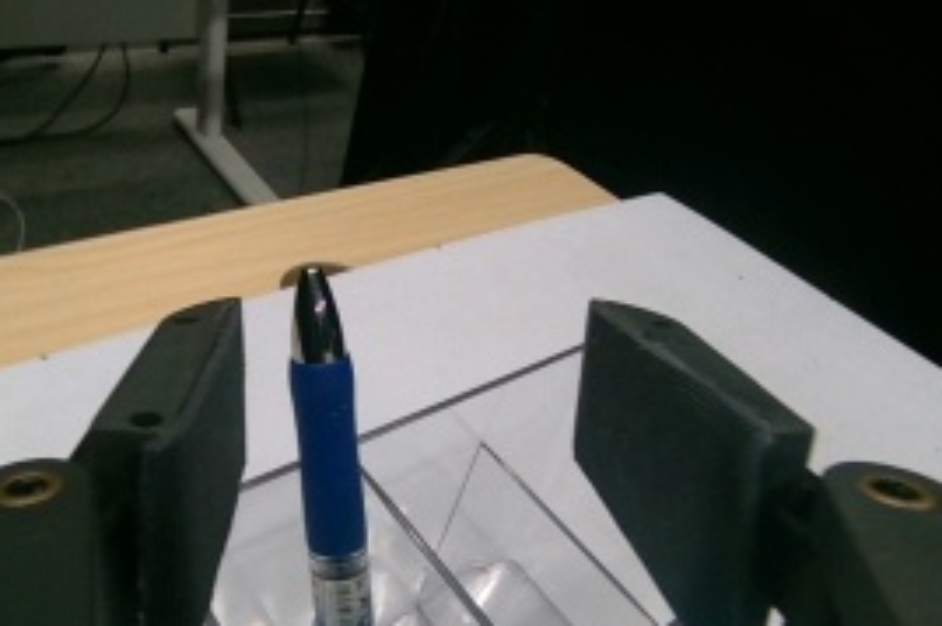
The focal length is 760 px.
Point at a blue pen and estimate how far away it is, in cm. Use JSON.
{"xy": [320, 379], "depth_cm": 11.0}
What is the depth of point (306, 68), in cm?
223.4
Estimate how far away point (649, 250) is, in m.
0.44
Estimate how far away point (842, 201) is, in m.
0.88
